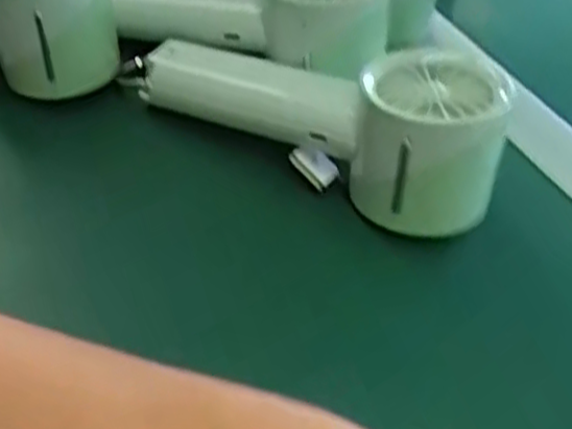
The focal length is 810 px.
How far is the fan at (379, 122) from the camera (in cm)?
38.8
